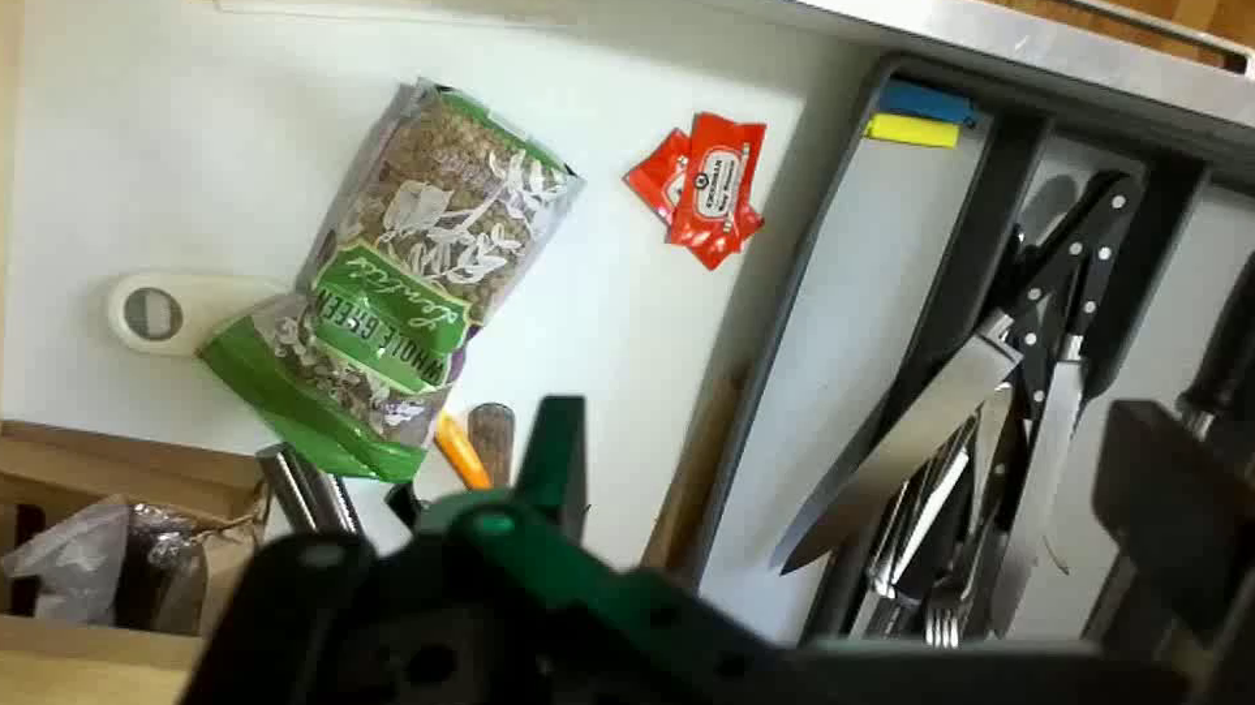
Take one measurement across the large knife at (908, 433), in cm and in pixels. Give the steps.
True span ≈ 32.7 cm
Edge pixels: (784, 570), (1137, 181)
Span in pixels = √((1137 − 784)² + (570 − 181)²) = 525 px
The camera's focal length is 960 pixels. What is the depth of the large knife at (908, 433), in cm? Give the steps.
Distance from the camera = focal length × true span ÷ span in pixels = 960 × 32.7 ÷ 525 = 59.8 cm
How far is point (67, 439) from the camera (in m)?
0.54
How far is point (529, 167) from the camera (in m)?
0.52
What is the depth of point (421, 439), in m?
0.54
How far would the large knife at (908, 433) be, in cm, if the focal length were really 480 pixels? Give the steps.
Distance from the camera = focal length × true span ÷ span in pixels = 480 × 32.7 ÷ 525 = 29.9 cm
